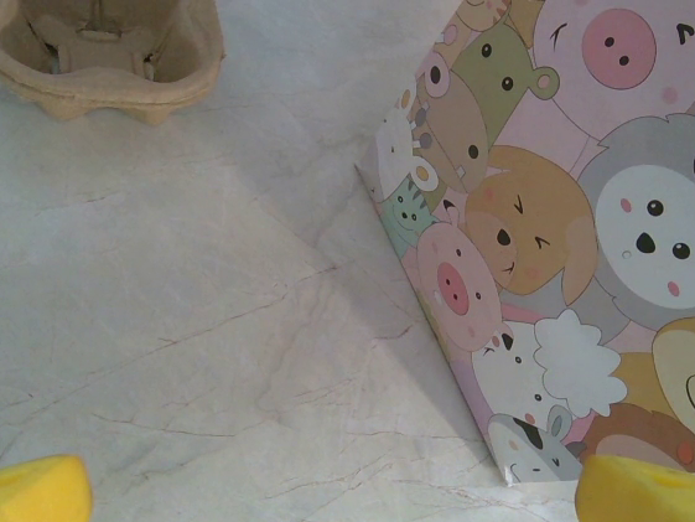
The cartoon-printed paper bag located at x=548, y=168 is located 15.2 cm from the end effector's fingertips.
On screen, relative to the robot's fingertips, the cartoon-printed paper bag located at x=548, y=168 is higher.
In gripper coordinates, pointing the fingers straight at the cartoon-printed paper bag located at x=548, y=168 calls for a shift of 8.4 cm right and 3.6 cm up.
